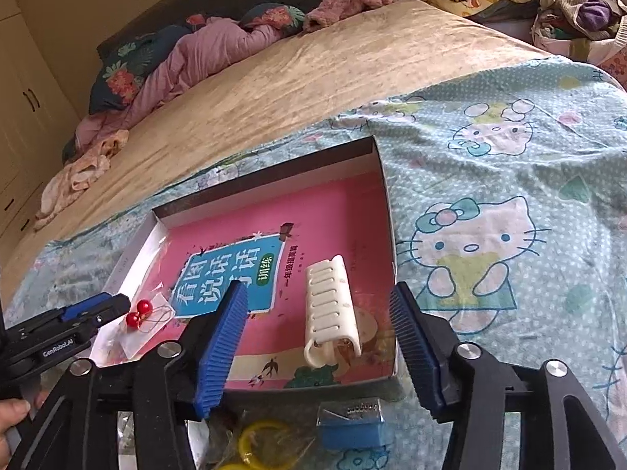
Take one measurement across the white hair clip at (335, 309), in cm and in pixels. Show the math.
Actual size ≈ 2.6 cm
Edges: (306, 315), (353, 306)
Size in the image = sqrt((353 - 306)^2 + (315 - 306)^2) = 48 px
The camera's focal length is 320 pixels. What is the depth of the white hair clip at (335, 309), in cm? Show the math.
Depth = focal length * actual size / size in the image = 320 * 2.6 / 48 = 17.3 cm
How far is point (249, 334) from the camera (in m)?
0.222
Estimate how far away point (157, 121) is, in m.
1.112
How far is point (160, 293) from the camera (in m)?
0.281
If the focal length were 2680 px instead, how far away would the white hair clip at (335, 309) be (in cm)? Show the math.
Depth = focal length * actual size / size in the image = 2680 * 2.6 / 48 = 145.2 cm
